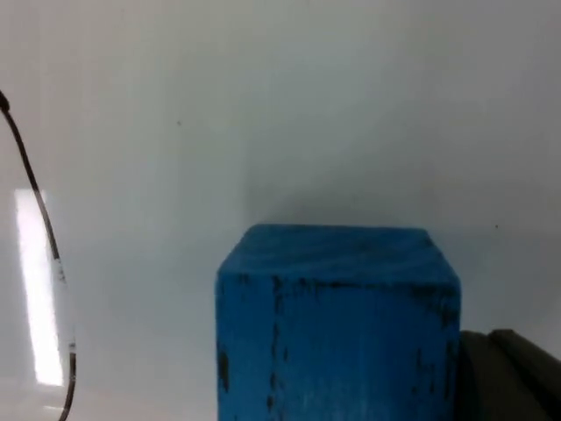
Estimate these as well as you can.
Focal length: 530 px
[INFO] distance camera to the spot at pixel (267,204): 15.4 centimeters.
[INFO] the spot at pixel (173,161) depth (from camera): 15.5 centimeters.
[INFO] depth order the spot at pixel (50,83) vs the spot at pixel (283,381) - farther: The spot at pixel (50,83).
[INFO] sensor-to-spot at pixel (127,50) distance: 15.1 centimeters.
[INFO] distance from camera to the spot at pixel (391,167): 14.6 centimeters.
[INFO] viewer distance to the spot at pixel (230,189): 15.4 centimeters.
